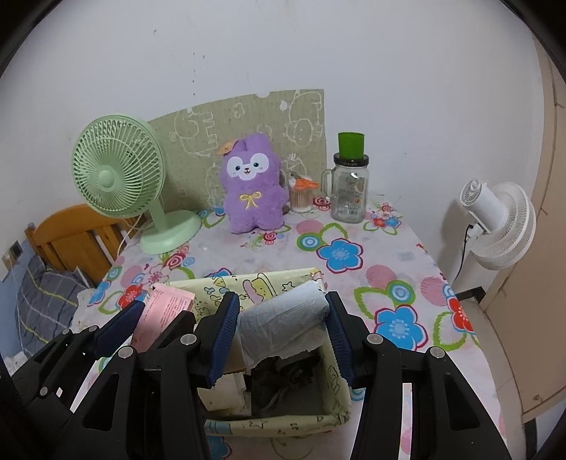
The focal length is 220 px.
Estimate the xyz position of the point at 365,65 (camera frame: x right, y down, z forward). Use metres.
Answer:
(0.198, -0.417, 0.357)

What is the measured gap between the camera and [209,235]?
0.47m

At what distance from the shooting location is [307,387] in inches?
7.53

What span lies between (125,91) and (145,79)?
0.07m

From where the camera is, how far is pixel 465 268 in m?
0.79

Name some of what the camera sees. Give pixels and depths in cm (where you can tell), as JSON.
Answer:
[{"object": "floral table", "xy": [389, 262], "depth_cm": 34.3}, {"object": "green lid", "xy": [351, 145], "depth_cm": 36.1}, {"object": "wooden headboard", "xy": [67, 234]}, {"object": "white fan", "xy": [495, 219]}, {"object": "purple plush toy", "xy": [251, 189], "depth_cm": 42.5}, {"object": "green desk fan", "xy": [120, 170], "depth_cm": 28.3}]

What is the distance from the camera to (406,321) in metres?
0.25

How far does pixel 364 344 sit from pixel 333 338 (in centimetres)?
2.2

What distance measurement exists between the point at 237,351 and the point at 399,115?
59.6 centimetres

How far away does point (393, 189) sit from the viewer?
551 millimetres

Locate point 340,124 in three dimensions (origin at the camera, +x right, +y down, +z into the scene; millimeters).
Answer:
(142, -283, 456)

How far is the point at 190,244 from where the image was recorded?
452mm

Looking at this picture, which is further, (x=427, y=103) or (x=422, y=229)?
(x=422, y=229)

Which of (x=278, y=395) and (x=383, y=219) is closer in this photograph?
(x=278, y=395)

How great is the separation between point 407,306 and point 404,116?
466mm

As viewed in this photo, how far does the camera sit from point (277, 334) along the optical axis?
10.6cm

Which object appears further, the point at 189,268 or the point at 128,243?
the point at 128,243

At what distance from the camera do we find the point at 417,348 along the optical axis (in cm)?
21.4
